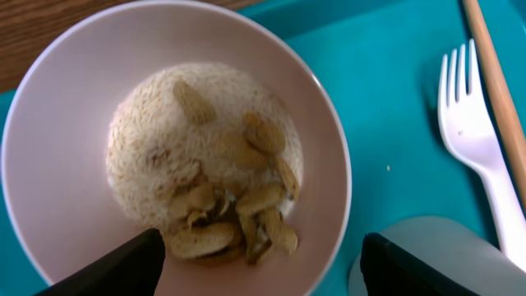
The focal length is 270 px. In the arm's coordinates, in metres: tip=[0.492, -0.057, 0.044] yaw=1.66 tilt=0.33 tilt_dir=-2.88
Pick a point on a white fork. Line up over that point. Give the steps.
White fork: at (477, 140)
Going straight down, the gripper lands at: (264, 219)
Offset right in the picture ≈ 0.097 m
Offset up in the picture ≈ 0.034 m
Picture right, in the arm's axes = (cos(yaw), sin(yaw)) = (cos(1.66), sin(1.66)) = (-0.089, 0.996)
Picture up, in the arm's axes = (-sin(yaw), cos(yaw)) = (-0.996, -0.089)
Move = offset right × picture right + offset up × picture up = 0.097 × (-0.089, 0.996) + 0.034 × (-0.996, -0.089) = (-0.042, 0.094) m
Target = tip + move = (0.492, -0.057) + (-0.042, 0.094) = (0.450, 0.037) m
Distance to move = √((-0.042)² + 0.094²) = 0.103 m
Lined up before the move (within 0.02 m)? 0.103 ≥ 0.02, so no
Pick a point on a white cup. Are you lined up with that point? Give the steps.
White cup: at (444, 259)
Going straight down, the gripper lands at: (264, 219)
Offset right in the picture ≈ 0.083 m
Offset up in the picture ≈ -0.020 m
Picture right, in the arm's axes = (cos(yaw), sin(yaw)) = (cos(1.66), sin(1.66)) = (-0.089, 0.996)
Picture up, in the arm's axes = (-sin(yaw), cos(yaw)) = (-0.996, -0.089)
Move = offset right × picture right + offset up × picture up = 0.083 × (-0.089, 0.996) + (-0.020) × (-0.996, -0.089) = (0.013, 0.084) m
Target = tip + move = (0.492, -0.057) + (0.013, 0.084) = (0.505, 0.027) m
Distance to move = √(0.013² + 0.084²) = 0.085 m
Lined up (within 0.02 m)? 0.085 ≥ 0.02, so no
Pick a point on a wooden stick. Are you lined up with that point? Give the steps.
Wooden stick: at (497, 91)
Going straight down, the gripper lands at: (264, 219)
Offset right in the picture ≈ 0.103 m
Offset up in the picture ≈ 0.056 m
Picture right, in the arm's axes = (cos(yaw), sin(yaw)) = (cos(1.66), sin(1.66)) = (-0.089, 0.996)
Picture up, in the arm's axes = (-sin(yaw), cos(yaw)) = (-0.996, -0.089)
Move = offset right × picture right + offset up × picture up = 0.103 × (-0.089, 0.996) + 0.056 × (-0.996, -0.089) = (-0.065, 0.098) m
Target = tip + move = (0.492, -0.057) + (-0.065, 0.098) = (0.427, 0.041) m
Distance to move = √((-0.065)² + 0.098²) = 0.118 m
Lined up (within 0.02 m)? 0.118 ≥ 0.02, so no
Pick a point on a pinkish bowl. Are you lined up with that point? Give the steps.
Pinkish bowl: at (57, 148)
Going straight down, the gripper lands at: (264, 219)
Offset right in the picture ≈ -0.077 m
Offset up in the picture ≈ 0.032 m
Picture right, in the arm's axes = (cos(yaw), sin(yaw)) = (cos(1.66), sin(1.66)) = (-0.089, 0.996)
Picture up, in the arm's axes = (-sin(yaw), cos(yaw)) = (-0.996, -0.089)
Move = offset right × picture right + offset up × picture up = -0.077 × (-0.089, 0.996) + 0.032 × (-0.996, -0.089) = (-0.025, -0.080) m
Target = tip + move = (0.492, -0.057) + (-0.025, -0.080) = (0.467, -0.137) m
Distance to move = √((-0.025)² + (-0.080)²) = 0.084 m
Lined up (within 0.02 m)? 0.084 ≥ 0.02, so no
